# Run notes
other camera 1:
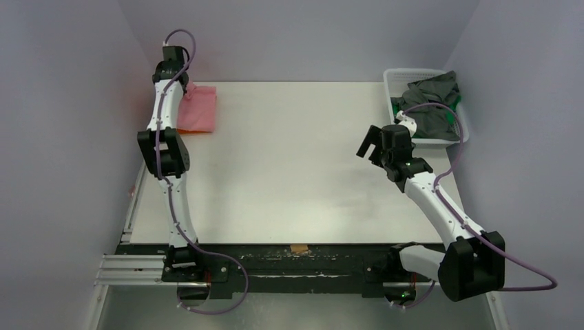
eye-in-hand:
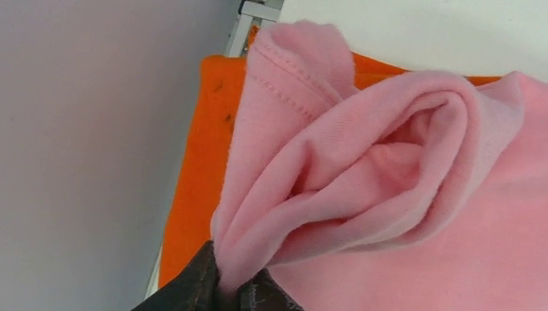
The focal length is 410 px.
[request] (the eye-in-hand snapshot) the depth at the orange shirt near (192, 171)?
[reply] Somewhere near 26.7 cm.
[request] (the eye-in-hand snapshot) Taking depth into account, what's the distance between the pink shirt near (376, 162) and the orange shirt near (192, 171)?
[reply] Estimated: 17.0 cm.
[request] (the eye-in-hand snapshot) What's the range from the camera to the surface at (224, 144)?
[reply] Maybe 26.2 cm.
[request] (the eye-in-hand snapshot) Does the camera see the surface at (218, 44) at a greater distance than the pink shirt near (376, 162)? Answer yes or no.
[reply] Yes
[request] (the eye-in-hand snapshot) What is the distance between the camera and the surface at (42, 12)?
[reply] Its depth is about 18.6 cm.
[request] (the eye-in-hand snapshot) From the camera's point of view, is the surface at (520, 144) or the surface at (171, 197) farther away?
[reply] Probably the surface at (171, 197).
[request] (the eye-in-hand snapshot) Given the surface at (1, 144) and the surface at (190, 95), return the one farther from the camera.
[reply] the surface at (190, 95)
